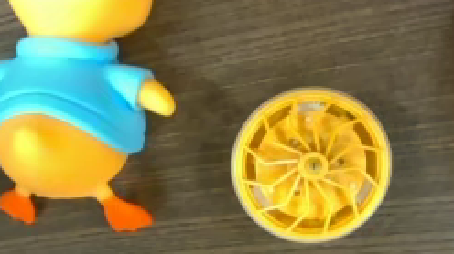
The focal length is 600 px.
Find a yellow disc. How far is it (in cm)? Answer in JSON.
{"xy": [312, 150], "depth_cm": 19.3}
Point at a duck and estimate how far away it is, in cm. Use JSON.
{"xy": [64, 97], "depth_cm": 19.0}
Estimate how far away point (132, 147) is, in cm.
20.6
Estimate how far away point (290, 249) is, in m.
0.225
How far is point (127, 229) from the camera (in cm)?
23.0
